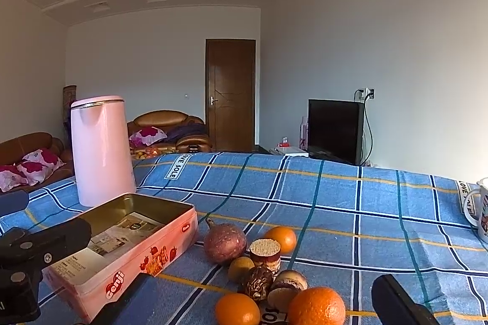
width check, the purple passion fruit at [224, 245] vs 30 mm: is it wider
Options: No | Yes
Yes
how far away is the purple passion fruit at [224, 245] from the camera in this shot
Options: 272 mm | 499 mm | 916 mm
272 mm
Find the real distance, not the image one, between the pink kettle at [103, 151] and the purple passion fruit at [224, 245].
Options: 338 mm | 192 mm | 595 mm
338 mm
